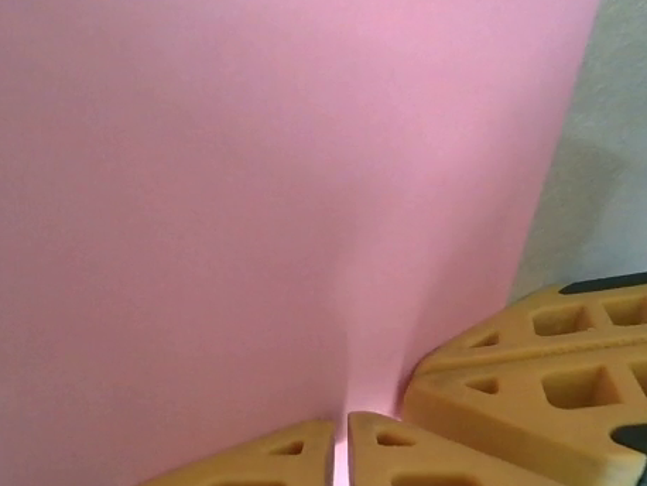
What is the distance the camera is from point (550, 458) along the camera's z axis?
2.91 inches

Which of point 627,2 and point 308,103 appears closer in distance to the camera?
point 308,103

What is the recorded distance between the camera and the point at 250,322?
0.233ft

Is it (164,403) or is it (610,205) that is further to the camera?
(610,205)

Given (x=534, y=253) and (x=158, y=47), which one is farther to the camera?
(x=534, y=253)

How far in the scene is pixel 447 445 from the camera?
77 mm

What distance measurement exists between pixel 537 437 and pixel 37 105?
7.2 cm

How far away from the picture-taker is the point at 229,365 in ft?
0.236

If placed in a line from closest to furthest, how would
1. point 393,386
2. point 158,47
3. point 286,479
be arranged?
point 158,47
point 286,479
point 393,386

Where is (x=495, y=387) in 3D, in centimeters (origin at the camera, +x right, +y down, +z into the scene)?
(2.8, 2.4, 9.1)

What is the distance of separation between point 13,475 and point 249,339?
3.0cm

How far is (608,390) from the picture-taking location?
0.083 m

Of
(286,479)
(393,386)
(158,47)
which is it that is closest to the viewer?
(158,47)

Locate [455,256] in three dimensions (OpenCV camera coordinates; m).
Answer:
(0.022, 0.002, 0.091)

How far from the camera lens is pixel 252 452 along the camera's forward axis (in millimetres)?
77

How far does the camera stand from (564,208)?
104 mm

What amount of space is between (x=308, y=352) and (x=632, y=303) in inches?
2.52

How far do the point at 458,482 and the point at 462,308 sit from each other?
3.6 cm

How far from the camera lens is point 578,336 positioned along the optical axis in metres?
0.094

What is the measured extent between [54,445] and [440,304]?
2.42 inches

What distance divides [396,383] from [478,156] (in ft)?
0.138

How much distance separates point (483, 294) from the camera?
4.01 inches

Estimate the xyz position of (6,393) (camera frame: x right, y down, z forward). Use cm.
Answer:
(-3.2, 1.5, 5.5)
